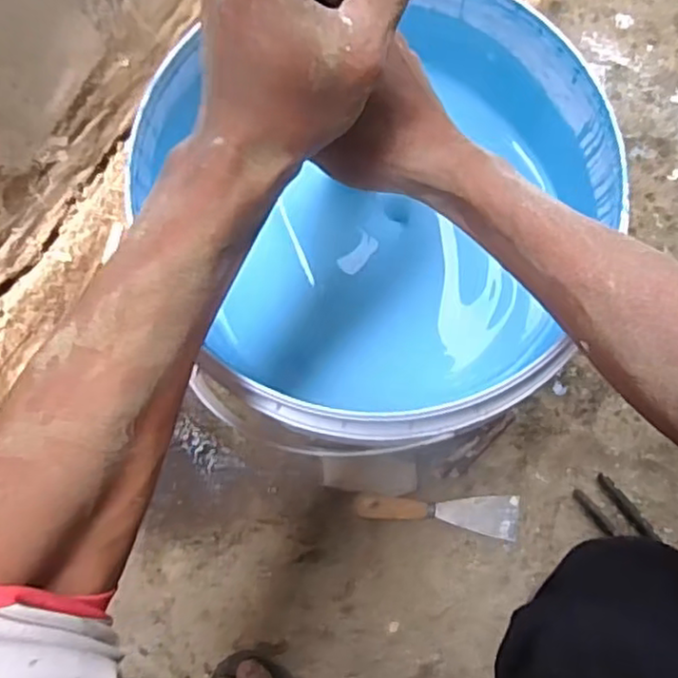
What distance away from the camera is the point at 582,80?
42.4 cm

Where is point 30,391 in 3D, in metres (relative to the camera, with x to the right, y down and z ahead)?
(-0.128, 0.024, 0.310)

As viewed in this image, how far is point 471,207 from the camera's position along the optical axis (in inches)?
12.98

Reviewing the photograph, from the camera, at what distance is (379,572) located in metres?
0.703

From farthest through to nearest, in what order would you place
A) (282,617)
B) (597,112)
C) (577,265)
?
(282,617), (597,112), (577,265)

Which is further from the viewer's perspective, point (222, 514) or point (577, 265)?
point (222, 514)

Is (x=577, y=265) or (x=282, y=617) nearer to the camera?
(x=577, y=265)

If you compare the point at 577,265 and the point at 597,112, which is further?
the point at 597,112

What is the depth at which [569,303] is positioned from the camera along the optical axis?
0.312 meters

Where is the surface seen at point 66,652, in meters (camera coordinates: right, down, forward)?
(-0.111, 0.132, 0.295)

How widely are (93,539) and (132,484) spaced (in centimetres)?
2.9

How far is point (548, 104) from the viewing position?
0.468m

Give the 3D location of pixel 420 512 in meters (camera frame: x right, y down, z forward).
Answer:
(0.093, 0.187, 0.703)

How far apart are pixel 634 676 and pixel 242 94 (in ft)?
0.990

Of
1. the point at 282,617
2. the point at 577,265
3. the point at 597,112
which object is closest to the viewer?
the point at 577,265

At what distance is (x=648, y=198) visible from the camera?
0.767 meters

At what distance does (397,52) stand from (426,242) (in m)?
0.203

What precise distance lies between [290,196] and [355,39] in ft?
0.796

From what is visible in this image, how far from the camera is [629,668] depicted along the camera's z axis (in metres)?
0.279

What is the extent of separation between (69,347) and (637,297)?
25.2 cm

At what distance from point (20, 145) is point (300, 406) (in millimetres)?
492

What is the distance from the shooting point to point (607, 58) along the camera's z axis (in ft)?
2.691

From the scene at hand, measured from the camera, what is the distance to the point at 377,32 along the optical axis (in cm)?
28.2
